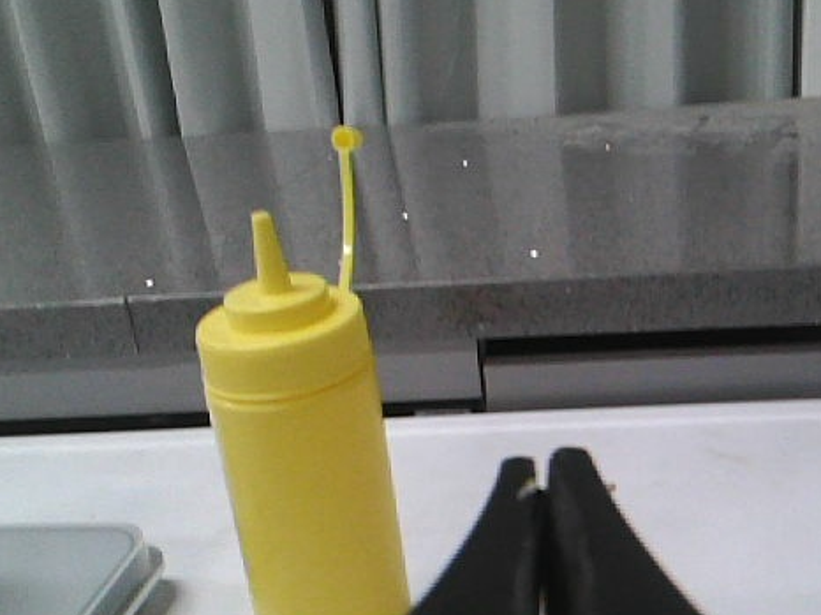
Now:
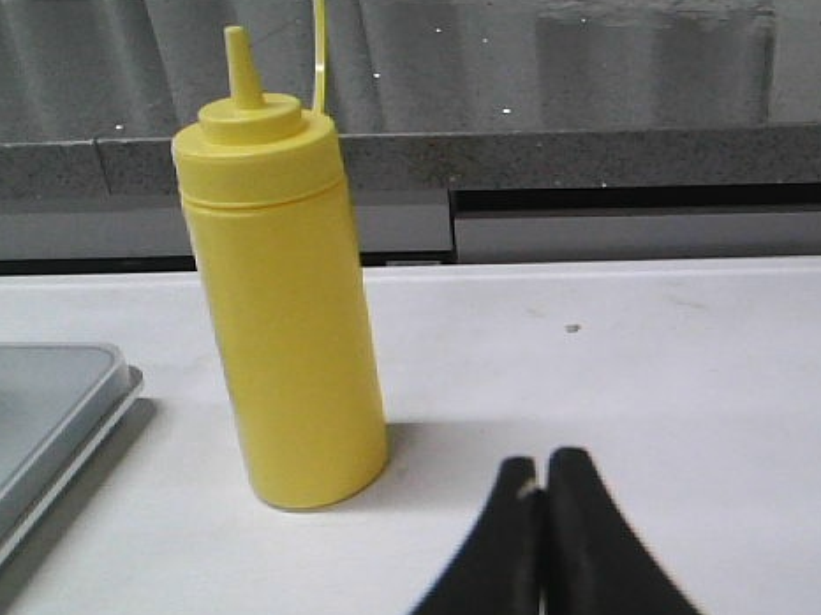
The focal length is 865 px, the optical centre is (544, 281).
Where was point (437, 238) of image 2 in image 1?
[467, 385]
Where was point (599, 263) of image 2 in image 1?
[634, 407]
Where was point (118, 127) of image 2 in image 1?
[149, 283]
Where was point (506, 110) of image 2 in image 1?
[534, 252]
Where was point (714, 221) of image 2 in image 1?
[751, 360]
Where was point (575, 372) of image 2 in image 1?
hidden
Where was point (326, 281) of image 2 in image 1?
[351, 470]
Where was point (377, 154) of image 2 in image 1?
[406, 304]
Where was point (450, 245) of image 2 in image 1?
[479, 393]
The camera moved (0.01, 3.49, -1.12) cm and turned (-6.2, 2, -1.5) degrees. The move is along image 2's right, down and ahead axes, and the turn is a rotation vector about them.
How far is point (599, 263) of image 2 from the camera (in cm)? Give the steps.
Match in image 1: (634, 407)
Lens distortion: small
With the camera's turn undone = (634, 407) rotated by (6.2, -2, 1.5) degrees = (601, 314)
Disparity in y = 314 − 263 = 51 px
Pixels from centre = 314 − 281 = 33 px
Depth = (focal length × move down − pixels from centre × move ahead) ÷ disparity = (865 × 3.49 − 33 × (-1.12)) ÷ 51 = (3018.85 − (-36.96)) ÷ 51 = 3055.81 ÷ 51 = 59.9 cm
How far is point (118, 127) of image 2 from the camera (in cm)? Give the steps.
Match in image 1: (149, 283)
Lens distortion: small
With the camera's turn undone = (149, 283) rotated by (6.2, -2, 1.5) degrees = (111, 177)
Disparity in y = 177 − 127 = 50 px
Pixels from centre = 177 − 281 = -104 px
Depth = (focal length × move down − pixels from centre × move ahead) ÷ disparity = (865 × 3.49 − (-104) × (-1.12)) ÷ 50 = (3018.85 − 116.48) ÷ 50 = 2902.37 ÷ 50 = 58.0 cm
